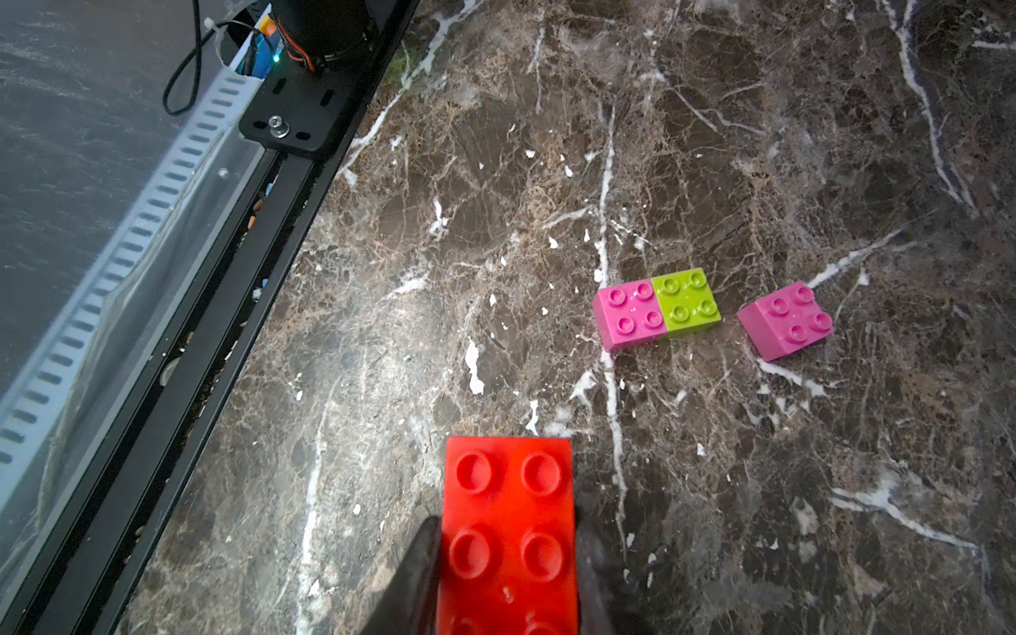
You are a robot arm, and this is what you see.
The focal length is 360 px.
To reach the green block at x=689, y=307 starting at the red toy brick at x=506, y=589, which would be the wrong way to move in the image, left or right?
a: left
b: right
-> a
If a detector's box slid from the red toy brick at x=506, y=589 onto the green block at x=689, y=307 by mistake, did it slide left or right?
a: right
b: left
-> a
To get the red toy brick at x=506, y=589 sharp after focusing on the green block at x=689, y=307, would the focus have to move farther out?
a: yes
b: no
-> b
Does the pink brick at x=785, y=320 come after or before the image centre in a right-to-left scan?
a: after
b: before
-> b
